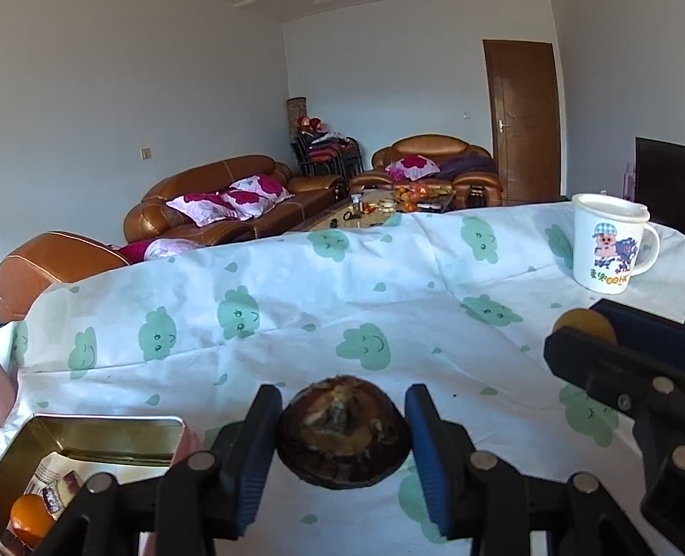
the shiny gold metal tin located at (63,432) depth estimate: 17.3 centimetres
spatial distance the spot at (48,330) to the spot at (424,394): 42.1 centimetres
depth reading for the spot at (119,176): 225.4 centimetres
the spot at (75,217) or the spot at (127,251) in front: The spot at (127,251)
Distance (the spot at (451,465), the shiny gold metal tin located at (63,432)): 25.3 centimetres
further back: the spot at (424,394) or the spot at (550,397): The spot at (550,397)
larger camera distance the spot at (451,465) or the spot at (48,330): The spot at (48,330)
